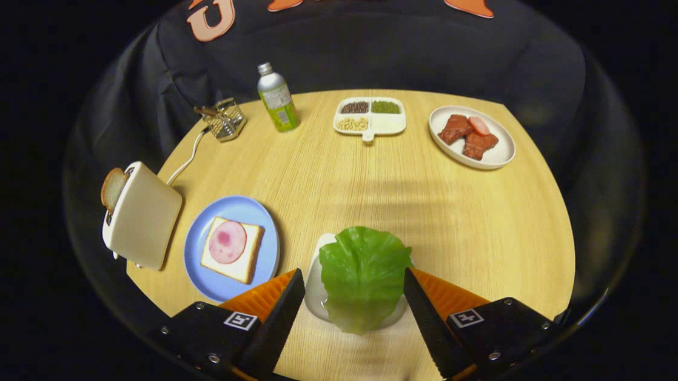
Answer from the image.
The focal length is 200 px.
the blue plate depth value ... 11 in.
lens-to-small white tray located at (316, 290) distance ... 9 in.
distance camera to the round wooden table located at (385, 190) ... 12 in.
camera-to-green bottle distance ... 14 in.
